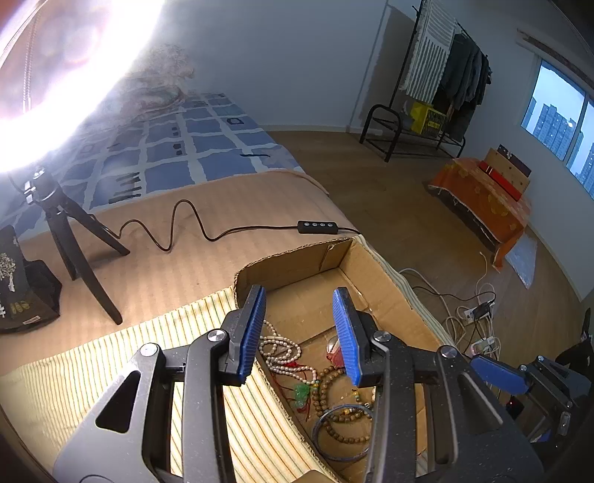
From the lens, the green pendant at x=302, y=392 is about 20cm away.
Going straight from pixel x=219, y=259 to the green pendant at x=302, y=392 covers 21cm.
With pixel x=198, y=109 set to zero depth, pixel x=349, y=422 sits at -67cm.
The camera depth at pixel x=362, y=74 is 150cm.
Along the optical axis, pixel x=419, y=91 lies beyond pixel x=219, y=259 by 103cm.
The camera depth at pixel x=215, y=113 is 83cm.
